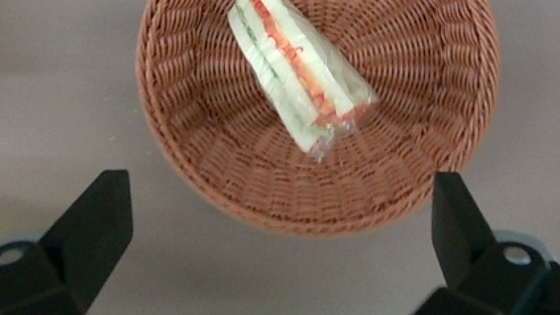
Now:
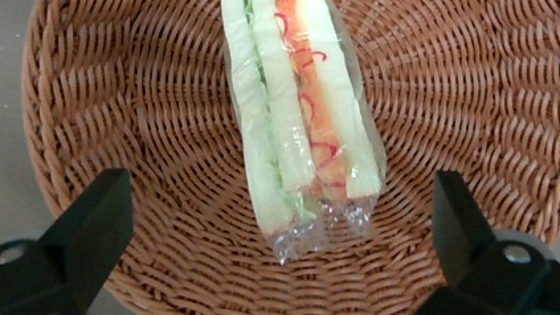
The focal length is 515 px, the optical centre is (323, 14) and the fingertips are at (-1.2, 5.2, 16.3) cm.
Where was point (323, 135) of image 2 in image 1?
[315, 91]
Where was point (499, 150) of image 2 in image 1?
[445, 89]
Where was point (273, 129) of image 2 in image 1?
[289, 99]
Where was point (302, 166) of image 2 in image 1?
[308, 110]
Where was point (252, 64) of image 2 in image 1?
[267, 69]
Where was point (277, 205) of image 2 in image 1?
[306, 135]
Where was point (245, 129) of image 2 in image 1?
[276, 105]
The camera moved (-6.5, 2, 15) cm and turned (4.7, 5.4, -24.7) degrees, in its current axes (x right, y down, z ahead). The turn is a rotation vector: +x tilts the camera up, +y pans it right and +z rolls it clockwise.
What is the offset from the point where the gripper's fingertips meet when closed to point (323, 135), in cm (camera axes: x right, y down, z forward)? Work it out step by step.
Same point in image 1: (315, 91)
Lens distortion: small
Without the rotation = (315, 91) rotated by (-4.7, -5.4, 24.7) degrees = (226, 113)
Parallax in x = 226 − 323 = -97 px
Pixels from centre = 226 − 323 = -97 px
Depth = (focal length × move right − pixels from centre × move ahead) / parallax = (515 × (-6.5) − (-97) × 15) / (-97) = (-3347.5 − (-1455)) / (-97) = -1892.5 / (-97) = 19.5 cm
Right of the camera = (x − centre x) × depth / focal length = (323 − 323) × 19.5 / 515 = 0.0 cm
Down from the camera = (y − centre y) × depth / focal length = (135 − 14) × 19.5 / 515 = 4.6 cm
Offset = (right, down, depth) − fingertips = (0.0, 4.6, 19.5) − (-1.2, 5.2, 16.3) = (1.2, -0.6, 3.2) cm
Between the fingers? no
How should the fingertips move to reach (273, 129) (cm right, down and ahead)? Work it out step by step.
Same point in image 1: (289, 99)
Lens distortion: small
Without the rotation = (289, 99) rotated by (-4.7, -5.4, 24.7) degrees = (198, 110)
Parallax in x = 198 − 273 = -75 px
Pixels from centre = 198 − 323 = -125 px
Depth = (focal length × move right − pixels from centre × move ahead) / parallax = (515 × (-6.5) − (-125) × 15) / (-75) = (-3347.5 − (-1875)) / (-75) = -1472.5 / (-75) = 19.6 cm
Right of the camera = (x − centre x) × depth / focal length = (273 − 323) × 19.6 / 515 = -1.9 cm
Down from the camera = (y − centre y) × depth / focal length = (129 − 14) × 19.6 / 515 = 4.4 cm
Offset = (right, down, depth) − fingertips = (-1.9, 4.4, 19.6) − (-1.2, 5.2, 16.3) = (-0.7, -0.8, 3.3) cm
Between the fingers? no
